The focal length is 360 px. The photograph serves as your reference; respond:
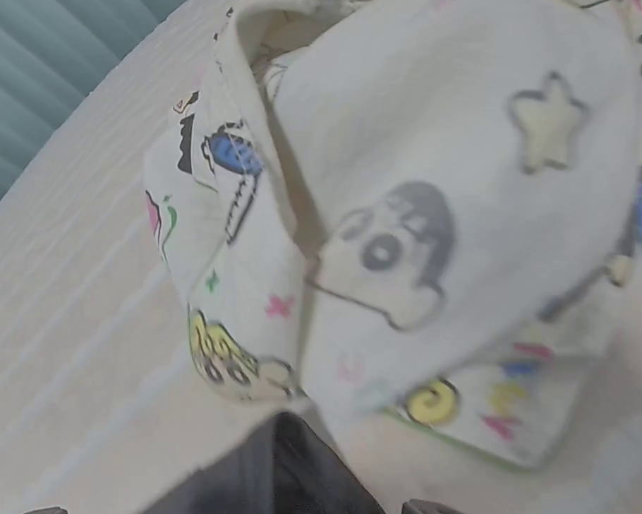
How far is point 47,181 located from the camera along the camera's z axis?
1.921 ft

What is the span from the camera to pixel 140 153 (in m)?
0.374

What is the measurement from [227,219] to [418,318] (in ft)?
0.181

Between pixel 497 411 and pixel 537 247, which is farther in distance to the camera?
pixel 497 411

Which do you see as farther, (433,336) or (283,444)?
(283,444)

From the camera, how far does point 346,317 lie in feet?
0.320

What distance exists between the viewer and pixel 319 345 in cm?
10.2

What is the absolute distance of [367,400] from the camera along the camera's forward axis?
0.101 metres

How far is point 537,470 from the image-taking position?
0.097m

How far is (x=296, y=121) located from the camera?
0.099 m

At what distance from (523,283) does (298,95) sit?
0.071 m

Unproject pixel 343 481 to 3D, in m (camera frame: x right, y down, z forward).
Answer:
(0.011, 0.074, 0.110)

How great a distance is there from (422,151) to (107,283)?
258 mm

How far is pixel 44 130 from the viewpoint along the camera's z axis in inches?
44.50

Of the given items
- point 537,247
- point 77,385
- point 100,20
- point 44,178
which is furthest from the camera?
point 100,20

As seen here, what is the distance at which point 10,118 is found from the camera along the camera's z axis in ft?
3.377

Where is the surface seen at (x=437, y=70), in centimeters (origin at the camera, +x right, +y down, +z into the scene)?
(2.7, -4.1, 8.0)

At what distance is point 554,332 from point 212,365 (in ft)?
0.341

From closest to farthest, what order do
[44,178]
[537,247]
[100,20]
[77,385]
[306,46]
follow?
[537,247] → [306,46] → [77,385] → [44,178] → [100,20]

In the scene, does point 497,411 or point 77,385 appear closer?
point 497,411

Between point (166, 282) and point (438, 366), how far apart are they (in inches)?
7.16

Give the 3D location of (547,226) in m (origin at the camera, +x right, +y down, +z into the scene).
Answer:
(0.051, -0.008, 0.080)

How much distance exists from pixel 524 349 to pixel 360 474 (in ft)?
0.223
